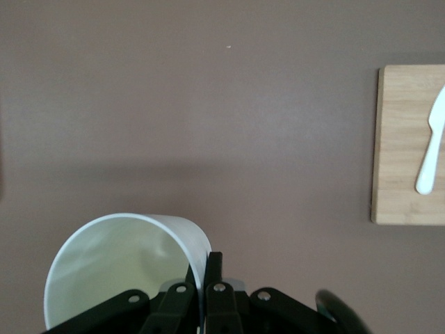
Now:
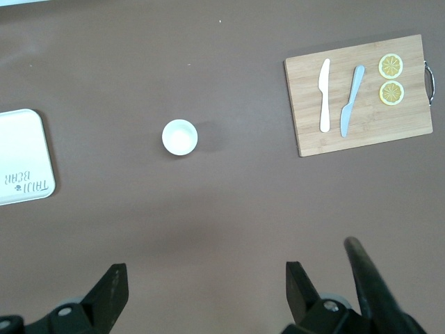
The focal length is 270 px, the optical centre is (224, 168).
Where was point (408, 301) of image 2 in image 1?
out of view
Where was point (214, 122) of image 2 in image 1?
[250, 143]
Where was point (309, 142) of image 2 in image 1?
[393, 204]
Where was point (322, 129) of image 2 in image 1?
[418, 188]
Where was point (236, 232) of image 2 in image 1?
hidden
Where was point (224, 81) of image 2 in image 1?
[279, 82]
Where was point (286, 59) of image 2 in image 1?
[386, 67]
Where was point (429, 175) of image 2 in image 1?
out of view
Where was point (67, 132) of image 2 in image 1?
[24, 116]
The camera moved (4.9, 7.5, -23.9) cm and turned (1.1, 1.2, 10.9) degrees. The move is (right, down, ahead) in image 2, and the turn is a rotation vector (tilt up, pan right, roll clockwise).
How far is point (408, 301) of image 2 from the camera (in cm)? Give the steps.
Same point in image 1: out of view, so can't triangulate
Estimated depth ≈ 68.7 cm
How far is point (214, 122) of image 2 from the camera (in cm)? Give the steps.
Same point in image 1: (250, 143)
Lens distortion: small
With the camera's turn undone = (250, 143) rotated by (-1.1, -1.2, -10.9) degrees = (240, 144)
Shift in x = 240 - 214 = 26 px
Pixels from centre = 240 - 224 = 16 px
Depth = (focal length · move right - pixels from centre · move ahead) / shift = (270 · 4.9 - 16 · (-23.9)) / 26 = (1323 - (-382.4)) / 26 = 1705.4 / 26 = 65.6 cm
